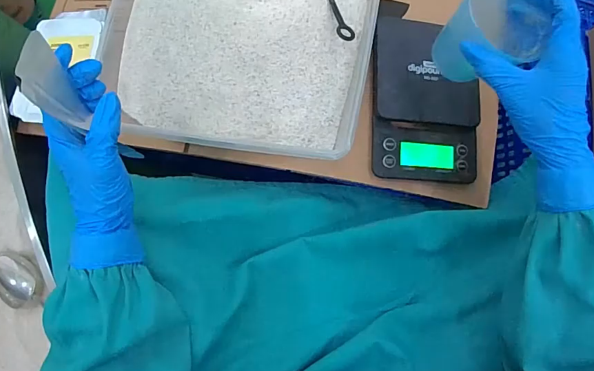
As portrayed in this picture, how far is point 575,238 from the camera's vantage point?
26.8 cm

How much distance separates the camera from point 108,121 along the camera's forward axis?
10.40 inches

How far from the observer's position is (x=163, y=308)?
32.8cm

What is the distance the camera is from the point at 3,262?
2.377 ft

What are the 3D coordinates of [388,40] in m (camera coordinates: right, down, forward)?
(0.102, -0.171, 0.467)

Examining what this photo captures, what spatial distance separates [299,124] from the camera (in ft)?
1.496

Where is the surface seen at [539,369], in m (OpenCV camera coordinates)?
(0.200, 0.148, 0.284)

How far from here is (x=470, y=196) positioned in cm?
48.2

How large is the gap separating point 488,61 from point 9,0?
93.4cm

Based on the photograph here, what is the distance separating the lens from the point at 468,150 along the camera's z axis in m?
0.472

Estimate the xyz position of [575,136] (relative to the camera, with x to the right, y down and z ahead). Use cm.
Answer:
(20.9, -4.4, 27.2)

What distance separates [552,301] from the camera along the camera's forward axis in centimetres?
28.1

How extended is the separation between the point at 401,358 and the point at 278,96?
1.001 feet

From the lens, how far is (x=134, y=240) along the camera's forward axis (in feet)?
1.073
